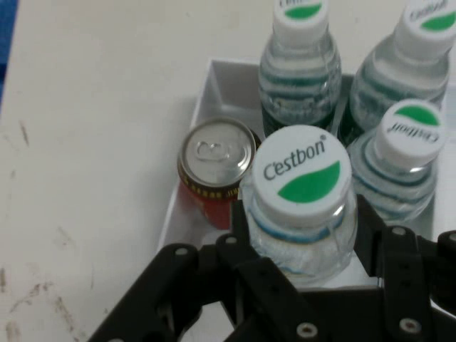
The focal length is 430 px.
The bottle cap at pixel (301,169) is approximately 3cm in width.
